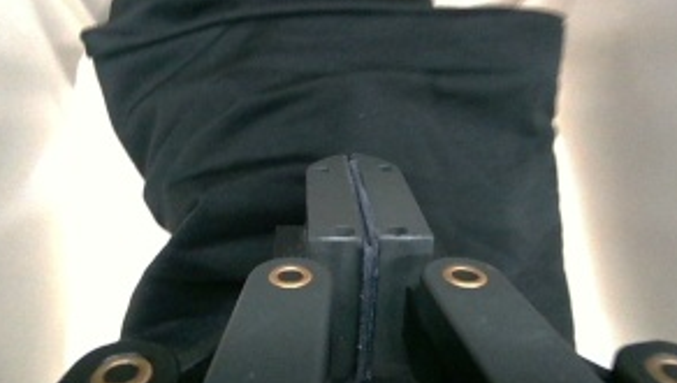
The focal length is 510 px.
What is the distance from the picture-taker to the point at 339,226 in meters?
0.089

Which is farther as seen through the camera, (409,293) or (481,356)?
(409,293)

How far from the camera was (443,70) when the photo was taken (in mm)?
168

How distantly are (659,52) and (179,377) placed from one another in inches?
6.04

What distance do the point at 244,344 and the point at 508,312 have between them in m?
0.036

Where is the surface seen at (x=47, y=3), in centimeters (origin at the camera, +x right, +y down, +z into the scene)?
(-9.2, -5.9, 15.7)

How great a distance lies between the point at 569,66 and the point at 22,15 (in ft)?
0.594

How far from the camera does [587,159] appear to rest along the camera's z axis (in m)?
0.182

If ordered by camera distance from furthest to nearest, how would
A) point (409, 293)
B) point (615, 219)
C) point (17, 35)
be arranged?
point (615, 219), point (17, 35), point (409, 293)

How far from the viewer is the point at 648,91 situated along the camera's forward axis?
153 millimetres

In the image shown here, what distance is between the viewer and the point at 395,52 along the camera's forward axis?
0.168m

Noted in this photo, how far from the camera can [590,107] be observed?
18.0 centimetres

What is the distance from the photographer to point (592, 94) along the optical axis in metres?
0.177

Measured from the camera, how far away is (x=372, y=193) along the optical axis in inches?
3.89

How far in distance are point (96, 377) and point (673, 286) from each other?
15.8 centimetres

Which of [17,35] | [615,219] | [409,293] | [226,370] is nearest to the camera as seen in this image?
[226,370]

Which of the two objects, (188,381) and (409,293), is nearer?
(188,381)

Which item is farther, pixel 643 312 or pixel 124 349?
pixel 643 312

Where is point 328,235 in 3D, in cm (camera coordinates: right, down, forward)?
(-0.2, 0.8, 8.6)

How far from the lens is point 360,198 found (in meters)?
0.099

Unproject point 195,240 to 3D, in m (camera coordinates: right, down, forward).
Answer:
(-0.038, 0.013, 0.133)

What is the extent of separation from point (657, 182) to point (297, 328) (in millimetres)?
134

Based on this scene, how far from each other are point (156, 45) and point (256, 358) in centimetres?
13.2
